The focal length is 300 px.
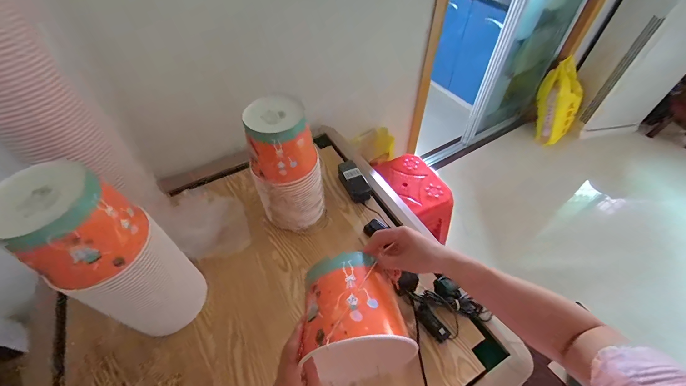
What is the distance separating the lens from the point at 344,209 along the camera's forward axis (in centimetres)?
84.3

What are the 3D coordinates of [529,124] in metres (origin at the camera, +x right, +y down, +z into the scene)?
(1.304, -0.482, 2.088)

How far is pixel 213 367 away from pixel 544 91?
7.324 ft

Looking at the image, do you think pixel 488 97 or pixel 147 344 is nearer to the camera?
pixel 147 344

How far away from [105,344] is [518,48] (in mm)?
2068

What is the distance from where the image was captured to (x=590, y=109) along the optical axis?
1.84 meters

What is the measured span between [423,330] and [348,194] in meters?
0.40

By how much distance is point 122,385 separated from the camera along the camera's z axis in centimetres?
56.1

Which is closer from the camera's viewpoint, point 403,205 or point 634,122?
point 403,205

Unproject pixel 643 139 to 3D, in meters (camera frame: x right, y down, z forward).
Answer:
(1.866, -0.334, 1.846)

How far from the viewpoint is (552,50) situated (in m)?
1.84

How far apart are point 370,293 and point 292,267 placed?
37.1cm

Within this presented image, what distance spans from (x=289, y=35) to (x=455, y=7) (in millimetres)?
1315

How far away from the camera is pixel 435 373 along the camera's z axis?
0.60 meters

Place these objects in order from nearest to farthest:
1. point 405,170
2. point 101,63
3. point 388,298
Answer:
point 388,298, point 101,63, point 405,170

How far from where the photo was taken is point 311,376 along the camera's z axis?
59.1 centimetres

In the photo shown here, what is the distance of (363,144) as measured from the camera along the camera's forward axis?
132.2 centimetres

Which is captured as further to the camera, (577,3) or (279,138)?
(577,3)

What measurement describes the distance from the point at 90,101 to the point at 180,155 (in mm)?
223

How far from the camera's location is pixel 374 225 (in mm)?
795

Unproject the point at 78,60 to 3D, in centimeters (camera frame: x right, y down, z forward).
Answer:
(-53.7, -27.0, 60.4)

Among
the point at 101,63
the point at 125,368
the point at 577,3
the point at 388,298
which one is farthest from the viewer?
the point at 577,3

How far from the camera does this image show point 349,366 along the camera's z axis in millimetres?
591
